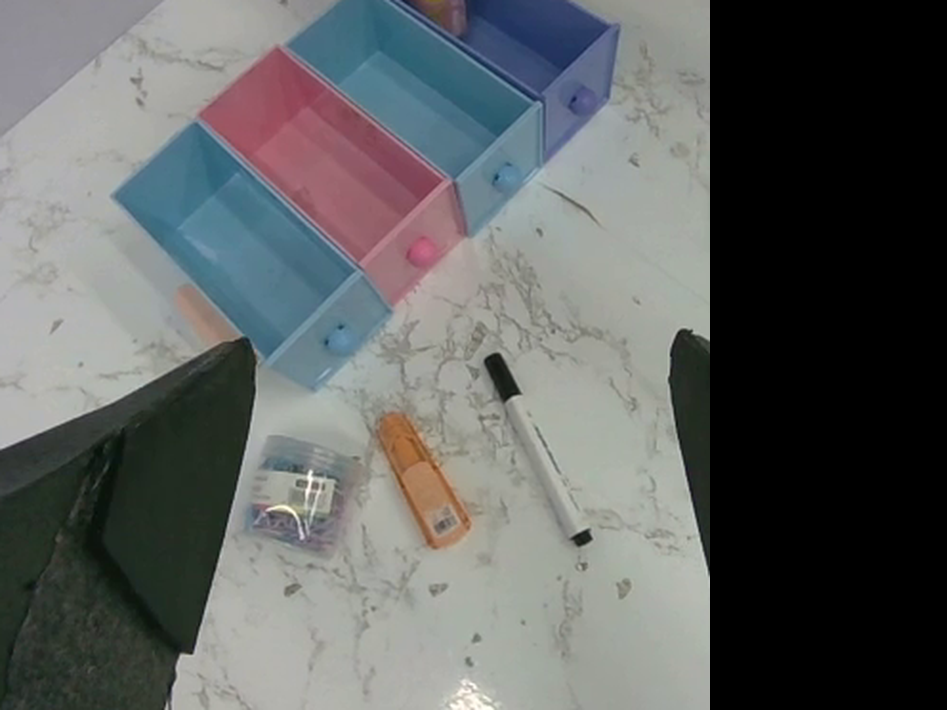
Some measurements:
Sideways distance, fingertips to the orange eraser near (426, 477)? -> It comes to 22 mm to the left.
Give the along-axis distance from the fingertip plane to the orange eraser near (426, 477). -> Looks like 99 mm.
